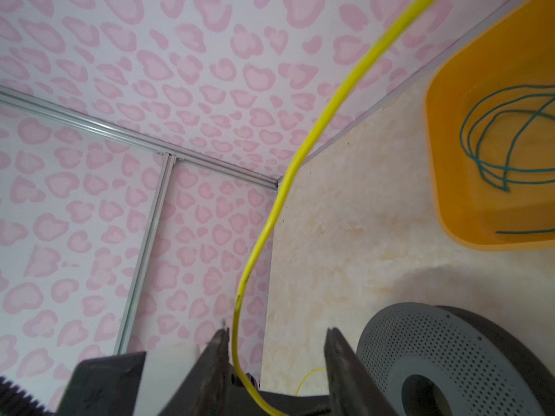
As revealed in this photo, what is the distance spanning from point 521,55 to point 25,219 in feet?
3.38

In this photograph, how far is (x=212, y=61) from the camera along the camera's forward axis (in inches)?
19.36

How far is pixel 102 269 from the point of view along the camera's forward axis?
65.3cm

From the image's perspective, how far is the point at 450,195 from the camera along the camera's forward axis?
297 mm

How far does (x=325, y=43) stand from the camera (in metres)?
0.43

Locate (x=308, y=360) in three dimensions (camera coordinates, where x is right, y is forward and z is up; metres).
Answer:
(0.071, 0.527, -0.323)

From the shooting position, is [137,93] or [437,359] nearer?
[437,359]

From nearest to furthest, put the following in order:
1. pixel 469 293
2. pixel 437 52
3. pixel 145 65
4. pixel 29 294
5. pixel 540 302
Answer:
pixel 540 302 → pixel 469 293 → pixel 437 52 → pixel 145 65 → pixel 29 294

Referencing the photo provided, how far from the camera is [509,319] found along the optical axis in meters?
0.26

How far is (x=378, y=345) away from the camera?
0.31 m

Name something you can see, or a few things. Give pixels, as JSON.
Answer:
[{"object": "yellow cable", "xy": [279, 194]}, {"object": "dark green cable", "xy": [535, 167]}]

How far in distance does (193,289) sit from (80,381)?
0.72 m

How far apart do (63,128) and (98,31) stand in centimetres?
36.5

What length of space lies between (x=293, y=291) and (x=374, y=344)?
33.7cm

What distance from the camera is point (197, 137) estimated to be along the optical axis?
2.428 feet

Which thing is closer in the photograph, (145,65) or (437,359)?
(437,359)

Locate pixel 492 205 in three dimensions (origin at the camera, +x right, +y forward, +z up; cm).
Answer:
(26.4, 28.8, 0.3)

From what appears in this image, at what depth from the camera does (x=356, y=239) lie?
1.566ft
